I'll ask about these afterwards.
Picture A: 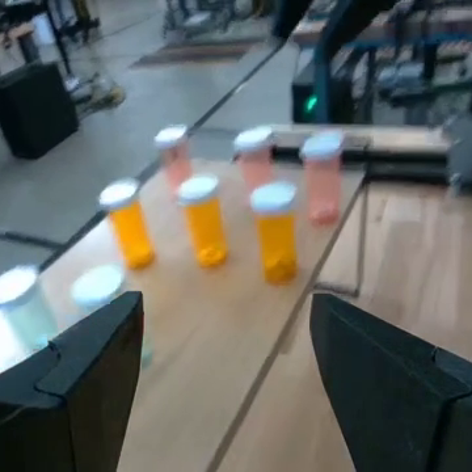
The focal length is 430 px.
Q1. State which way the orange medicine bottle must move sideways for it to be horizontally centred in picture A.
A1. right

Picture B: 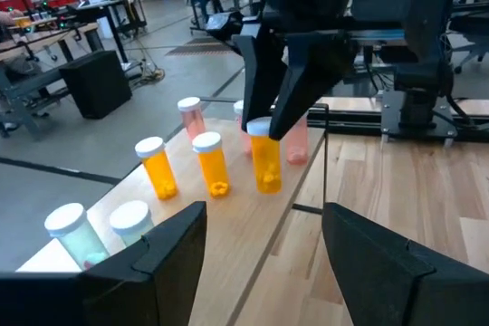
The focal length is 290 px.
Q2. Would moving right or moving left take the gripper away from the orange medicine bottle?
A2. right

